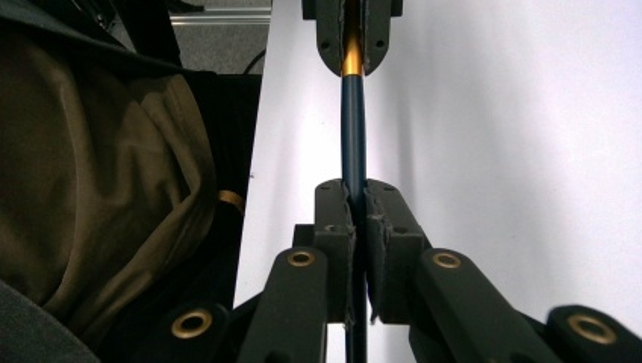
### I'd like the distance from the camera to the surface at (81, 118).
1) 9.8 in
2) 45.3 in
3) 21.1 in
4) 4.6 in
1

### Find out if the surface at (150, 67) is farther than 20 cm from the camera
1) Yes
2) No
1

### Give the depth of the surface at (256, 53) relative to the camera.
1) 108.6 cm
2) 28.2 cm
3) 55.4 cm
1

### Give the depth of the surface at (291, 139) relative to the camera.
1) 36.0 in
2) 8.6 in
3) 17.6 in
2

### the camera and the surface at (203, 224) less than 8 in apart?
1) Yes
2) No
2

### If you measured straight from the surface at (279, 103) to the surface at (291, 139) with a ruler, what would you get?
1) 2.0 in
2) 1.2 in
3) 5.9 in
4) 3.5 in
2

